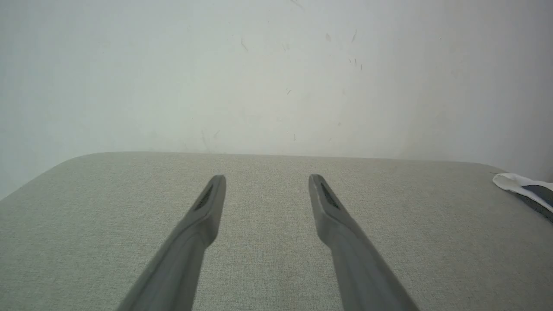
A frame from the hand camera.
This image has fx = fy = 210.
Where along the depth axis is the spot at pixel (81, 81), counting from the camera (inches)? A rough figure will do. Tell me briefly.
It's roughly 20in from the lens.

Where along the depth axis is the spot at pixel (208, 106), counting from the camera (inches)? A rough figure will do. Tell me briefly.
It's roughly 22in from the lens.

Where along the depth axis is the spot at pixel (61, 59), counting from the camera (inches)? A rough figure will do. Tell me briefly.
It's roughly 19in from the lens.

Where along the depth axis is the spot at pixel (303, 100), counting from the camera (inches)? A rough figure will do. Tell me briefly.
It's roughly 22in from the lens.

